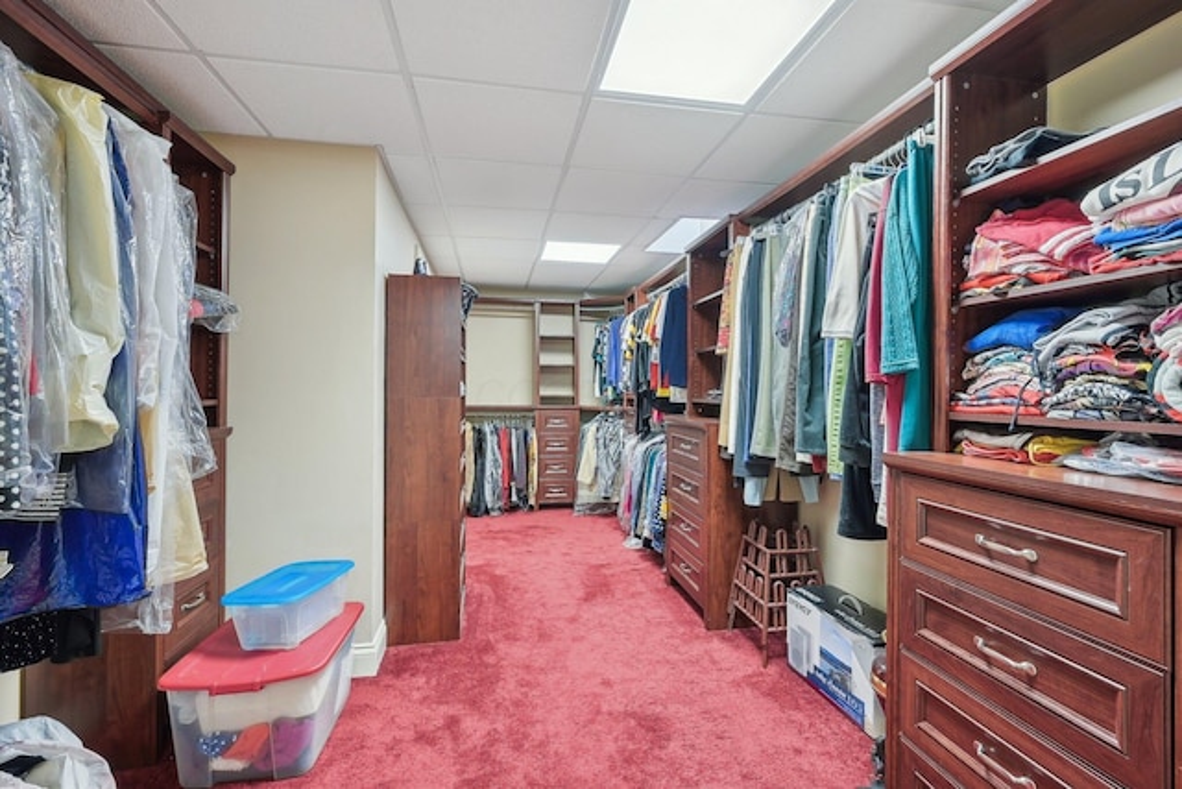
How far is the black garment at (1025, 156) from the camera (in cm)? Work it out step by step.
Opposite edges: (967, 184), (1075, 132)
Physical size ≈ 26.5 cm
Size in the image = √((1075 - 967)² + (184 - 132)²) = 120 px
Focal length ≈ 500 px
Depth = focal length · physical size / size in the image = 500 · 26.5 / 120 = 110.4 cm
